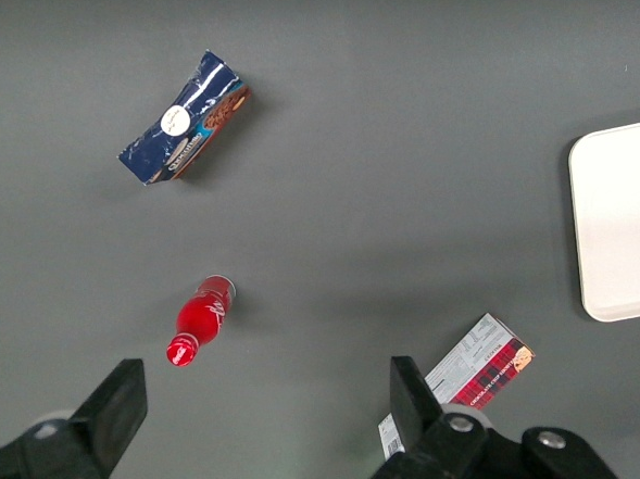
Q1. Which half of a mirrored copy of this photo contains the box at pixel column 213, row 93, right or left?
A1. Right

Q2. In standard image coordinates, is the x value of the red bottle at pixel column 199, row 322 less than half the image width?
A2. Yes

